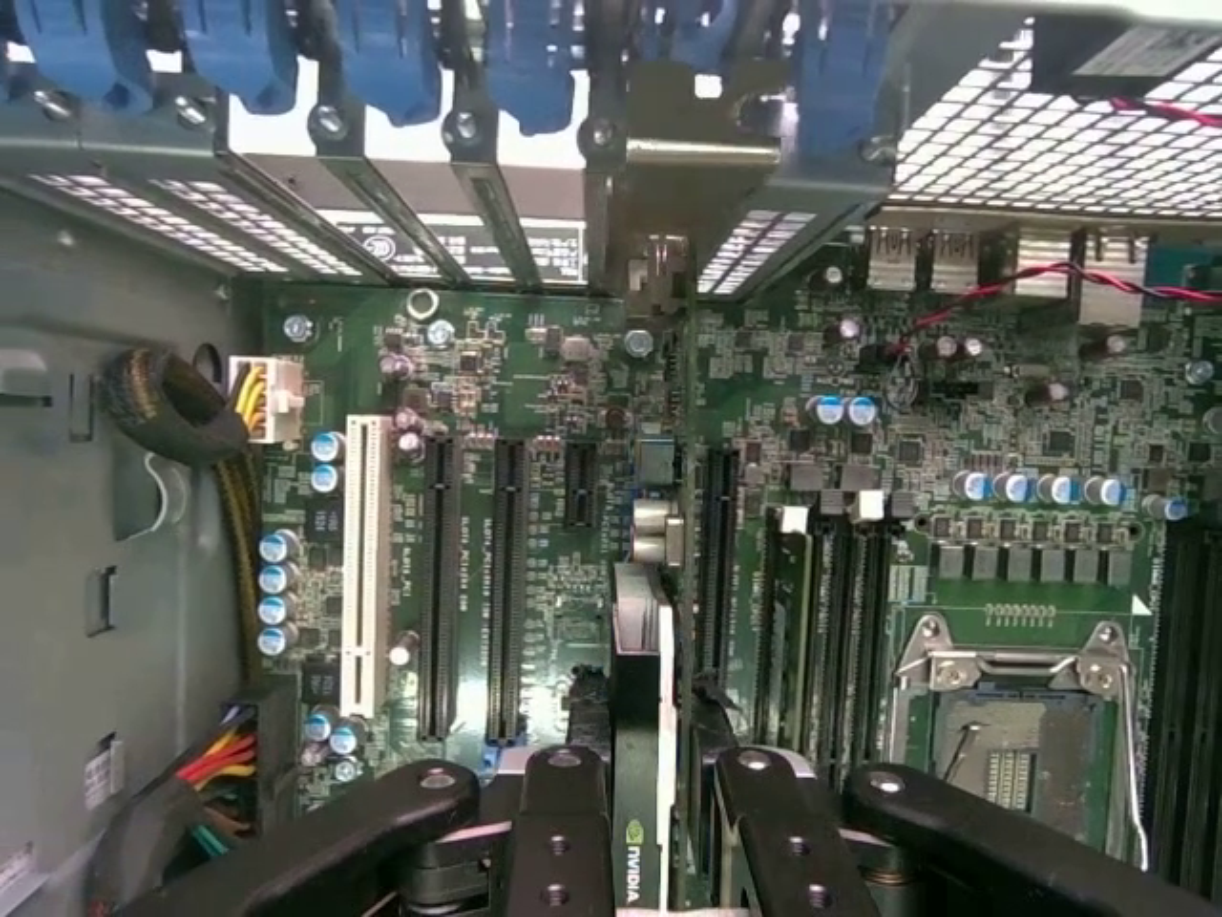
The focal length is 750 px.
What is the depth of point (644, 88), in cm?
10.9
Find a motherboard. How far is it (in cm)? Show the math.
Position in the image: (902, 530)
Endpoints: (263, 521), (1161, 576)
Apparent size = sqrt((1161 - 263)**2 + (576 - 521)**2) = 900 px
True size ~ 27.4 cm
Depth = focal length * true size / apparent size = 750 * 27.4 / 900 = 22.8 cm
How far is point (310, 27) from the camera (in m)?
0.104
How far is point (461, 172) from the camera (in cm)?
12.0
